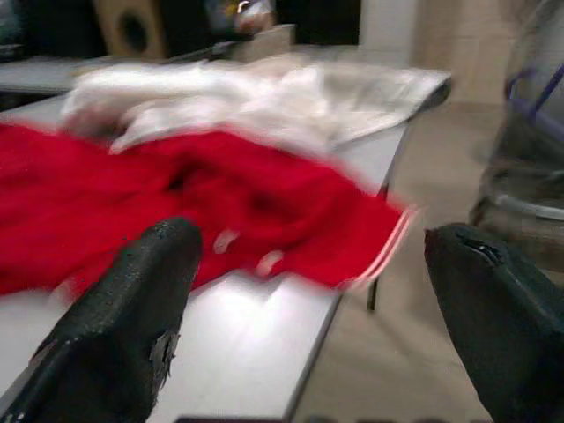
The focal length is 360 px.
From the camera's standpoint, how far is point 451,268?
85 millimetres

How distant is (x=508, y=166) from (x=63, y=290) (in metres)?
1.016

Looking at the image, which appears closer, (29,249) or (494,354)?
(494,354)

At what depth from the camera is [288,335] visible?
20.5 centimetres

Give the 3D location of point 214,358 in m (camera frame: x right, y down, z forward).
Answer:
(-0.037, 0.078, 0.195)

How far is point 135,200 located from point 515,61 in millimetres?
964

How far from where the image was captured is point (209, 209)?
0.851ft

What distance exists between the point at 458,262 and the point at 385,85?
485mm

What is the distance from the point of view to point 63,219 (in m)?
0.278

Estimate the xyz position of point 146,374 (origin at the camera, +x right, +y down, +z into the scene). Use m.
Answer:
(-0.025, 0.030, 0.066)

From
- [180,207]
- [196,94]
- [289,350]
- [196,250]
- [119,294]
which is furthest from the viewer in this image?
[196,94]

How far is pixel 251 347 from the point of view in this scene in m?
0.200

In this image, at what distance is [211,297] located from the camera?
0.231 metres

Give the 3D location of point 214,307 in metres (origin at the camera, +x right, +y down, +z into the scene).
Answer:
(-0.043, 0.059, 0.224)

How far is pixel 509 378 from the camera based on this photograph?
0.066m

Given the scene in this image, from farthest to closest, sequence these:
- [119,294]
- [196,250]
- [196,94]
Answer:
1. [196,94]
2. [196,250]
3. [119,294]

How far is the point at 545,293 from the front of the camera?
0.063 meters

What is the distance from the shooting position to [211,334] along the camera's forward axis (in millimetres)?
207

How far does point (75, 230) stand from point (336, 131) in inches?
10.46

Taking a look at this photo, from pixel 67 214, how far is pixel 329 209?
0.205 metres

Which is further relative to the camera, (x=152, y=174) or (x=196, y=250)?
(x=152, y=174)

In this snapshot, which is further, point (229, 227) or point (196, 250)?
point (229, 227)

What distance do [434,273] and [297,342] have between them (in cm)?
12.4
